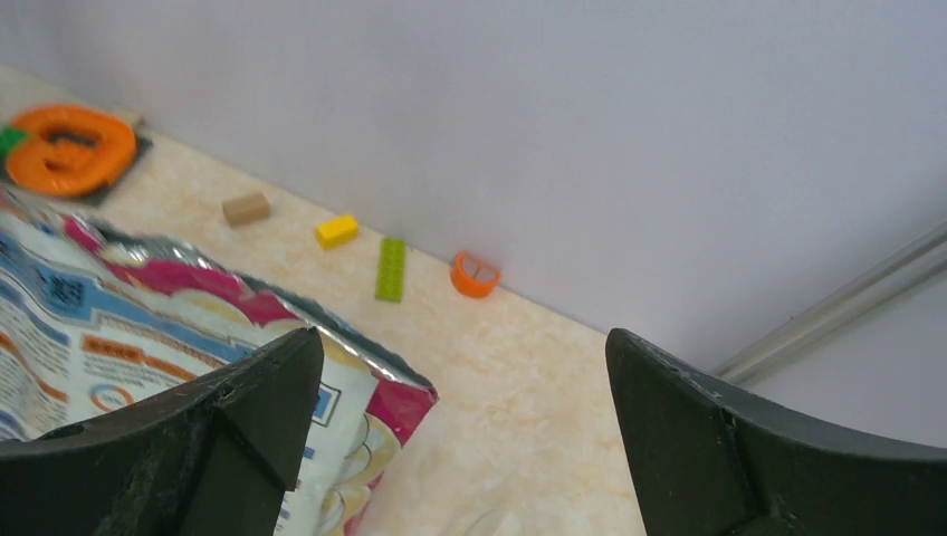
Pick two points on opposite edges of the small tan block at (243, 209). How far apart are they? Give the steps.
Real size ≈ 5.4 cm
Opposite edges: (224, 215), (268, 203)
Size in the image = √((268 - 224)² + (215 - 203)²) = 46 px
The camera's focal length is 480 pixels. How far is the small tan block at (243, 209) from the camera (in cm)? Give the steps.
Distance from the camera = focal length × real size / size in the image = 480 × 5.4 / 46 = 56.3 cm
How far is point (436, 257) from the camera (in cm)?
68.0
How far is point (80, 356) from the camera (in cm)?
26.6
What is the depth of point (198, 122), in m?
0.630
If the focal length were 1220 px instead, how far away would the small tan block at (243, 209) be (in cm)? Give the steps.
Distance from the camera = focal length × real size / size in the image = 1220 × 5.4 / 46 = 143.2 cm
